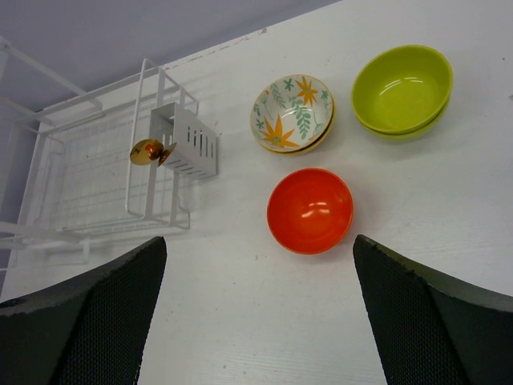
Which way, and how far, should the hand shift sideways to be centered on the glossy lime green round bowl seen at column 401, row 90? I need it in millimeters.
187 mm right
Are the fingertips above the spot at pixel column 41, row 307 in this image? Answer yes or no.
yes
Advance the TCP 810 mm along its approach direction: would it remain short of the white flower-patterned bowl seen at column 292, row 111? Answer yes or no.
no
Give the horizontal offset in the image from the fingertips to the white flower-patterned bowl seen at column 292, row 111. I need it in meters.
0.047 m right
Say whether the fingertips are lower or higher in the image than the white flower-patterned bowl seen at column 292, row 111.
lower
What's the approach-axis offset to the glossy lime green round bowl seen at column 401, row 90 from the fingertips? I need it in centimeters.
29.7 cm
